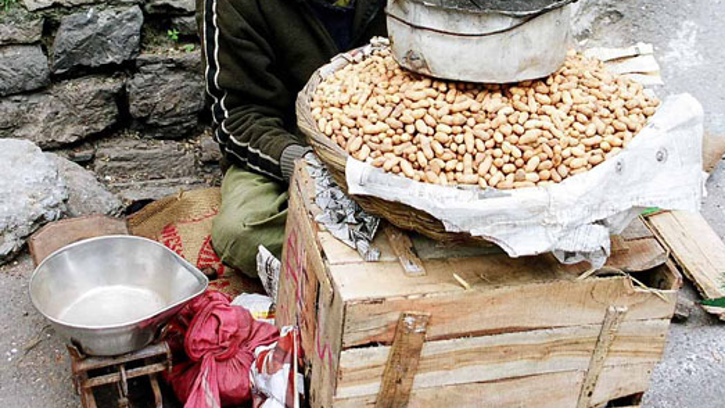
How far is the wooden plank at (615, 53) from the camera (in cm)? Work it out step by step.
Endpoints: (586, 54), (653, 48)
True size ≈ 20.6 cm
Apparent size = sqrt((653 - 586)^2 + (54 - 48)^2) = 67 px
Focal length ≈ 900 px
Distance from the camera = focal length * true size / apparent size = 900 * 20.6 / 67 = 276.7 cm
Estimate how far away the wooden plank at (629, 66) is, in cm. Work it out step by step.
Endpoints: (605, 63), (658, 63)
True size ≈ 16.0 cm
Apparent size = 658 - 605 = 53 px
Distance from the camera = focal length * true size / apparent size = 900 * 16.0 / 53 = 271.7 cm
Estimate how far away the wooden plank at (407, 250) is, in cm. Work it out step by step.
Endpoints: (391, 225), (417, 276)
True size ≈ 15.0 cm
Apparent size = sqrt((417 - 391)^2 + (276 - 225)^2) = 57 px
Distance from the camera = focal length * true size / apparent size = 900 * 15.0 / 57 = 236.8 cm
